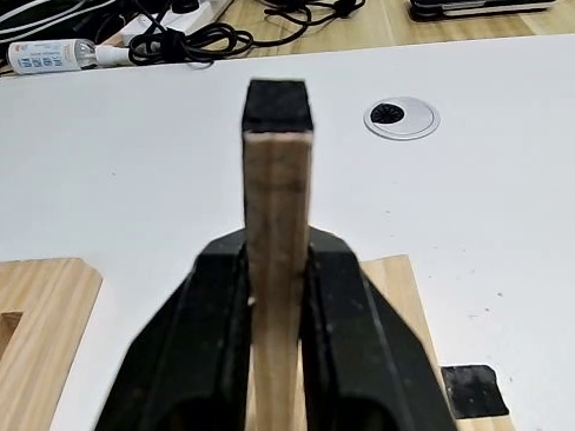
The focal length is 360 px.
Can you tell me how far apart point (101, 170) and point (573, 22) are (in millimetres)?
502

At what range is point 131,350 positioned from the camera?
61 millimetres

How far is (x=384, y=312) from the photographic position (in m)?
0.067

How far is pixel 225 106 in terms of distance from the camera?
33.6 cm

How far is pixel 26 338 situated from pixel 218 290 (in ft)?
0.526

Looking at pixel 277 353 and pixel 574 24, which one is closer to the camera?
pixel 277 353

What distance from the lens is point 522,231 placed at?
0.215 metres

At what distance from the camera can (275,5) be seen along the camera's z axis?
0.512m

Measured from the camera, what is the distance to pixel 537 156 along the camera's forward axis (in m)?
0.254

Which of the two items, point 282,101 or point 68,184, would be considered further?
point 68,184

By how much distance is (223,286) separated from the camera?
0.070 meters

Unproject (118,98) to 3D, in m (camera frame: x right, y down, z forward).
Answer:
(-0.175, -0.122, 0.366)

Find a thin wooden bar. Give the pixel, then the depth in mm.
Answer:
(277, 181), 66 mm

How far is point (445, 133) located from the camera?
0.280 meters

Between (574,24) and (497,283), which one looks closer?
(497,283)

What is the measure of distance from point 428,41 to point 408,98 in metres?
0.130

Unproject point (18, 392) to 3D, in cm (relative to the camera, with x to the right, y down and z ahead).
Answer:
(-12.0, 7.9, 15.5)

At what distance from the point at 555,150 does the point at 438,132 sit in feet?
0.252
